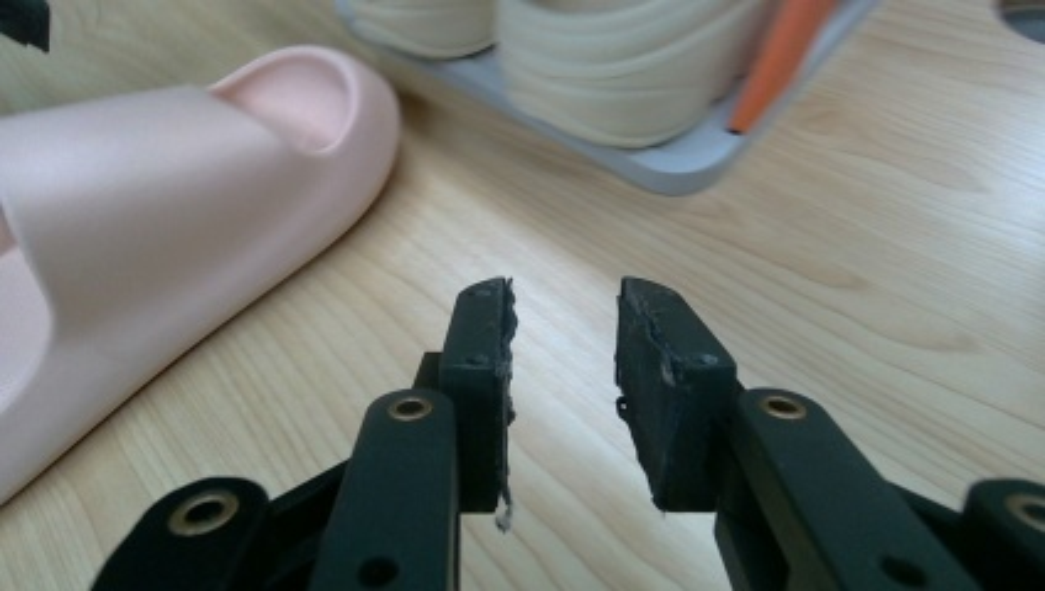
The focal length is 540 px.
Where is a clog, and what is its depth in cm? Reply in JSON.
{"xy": [619, 67], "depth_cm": 17.3}
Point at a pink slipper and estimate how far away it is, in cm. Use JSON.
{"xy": [178, 190], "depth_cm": 17.3}
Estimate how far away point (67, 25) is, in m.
0.37
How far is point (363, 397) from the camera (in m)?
0.19
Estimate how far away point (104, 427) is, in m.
0.20
